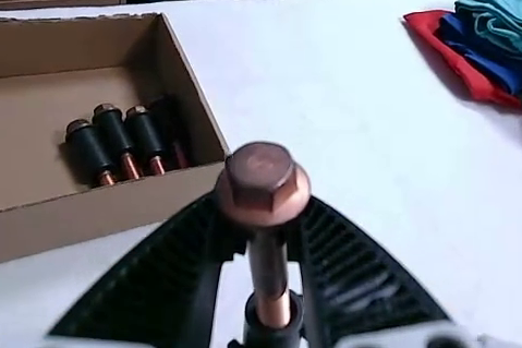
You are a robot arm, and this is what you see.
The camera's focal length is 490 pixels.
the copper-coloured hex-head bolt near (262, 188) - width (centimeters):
2.0
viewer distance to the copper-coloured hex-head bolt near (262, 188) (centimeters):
11.1
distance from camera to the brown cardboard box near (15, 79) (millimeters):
375
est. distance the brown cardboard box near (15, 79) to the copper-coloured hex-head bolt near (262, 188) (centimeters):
33.4
